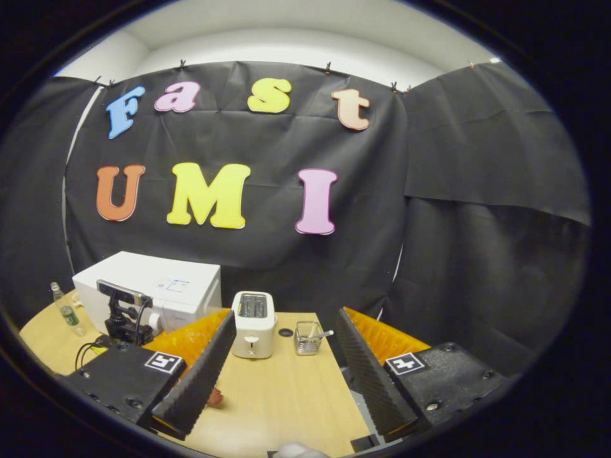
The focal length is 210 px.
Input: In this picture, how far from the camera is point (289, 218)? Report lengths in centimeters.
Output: Around 84.2 centimeters.
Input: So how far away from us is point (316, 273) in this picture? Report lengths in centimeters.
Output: That's 90.2 centimeters.
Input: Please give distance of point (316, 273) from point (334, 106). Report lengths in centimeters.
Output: That's roughly 89.2 centimeters.
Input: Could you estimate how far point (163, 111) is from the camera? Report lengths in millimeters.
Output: The depth is 646 millimeters.
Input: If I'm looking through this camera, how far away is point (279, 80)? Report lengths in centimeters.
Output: Somewhere near 72.9 centimeters.
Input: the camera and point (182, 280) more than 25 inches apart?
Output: no
